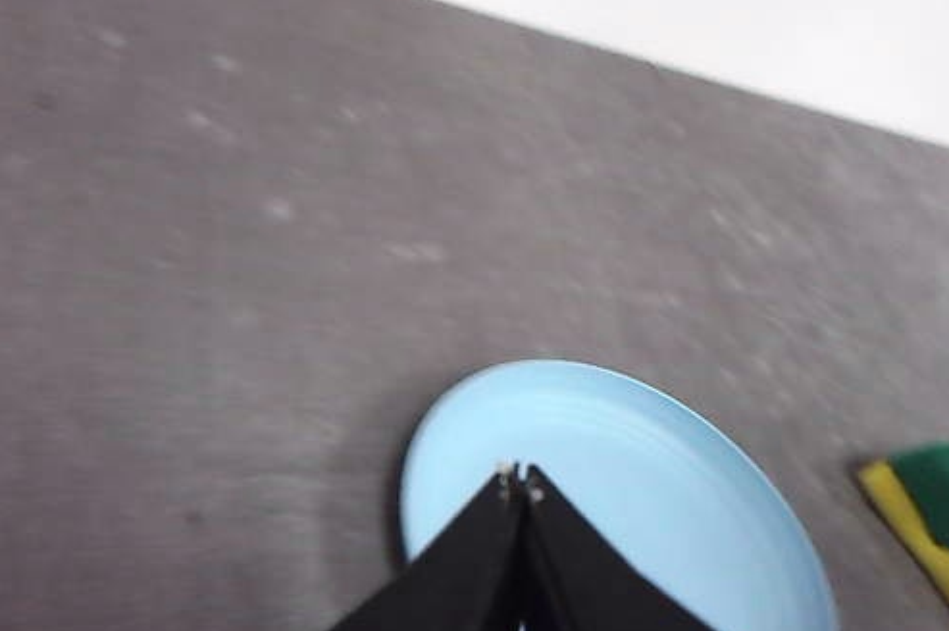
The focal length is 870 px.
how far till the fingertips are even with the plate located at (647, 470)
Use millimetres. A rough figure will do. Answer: 269 mm
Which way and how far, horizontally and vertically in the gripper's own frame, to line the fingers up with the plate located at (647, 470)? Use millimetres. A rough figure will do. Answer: right 64 mm, down 153 mm
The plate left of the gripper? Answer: no
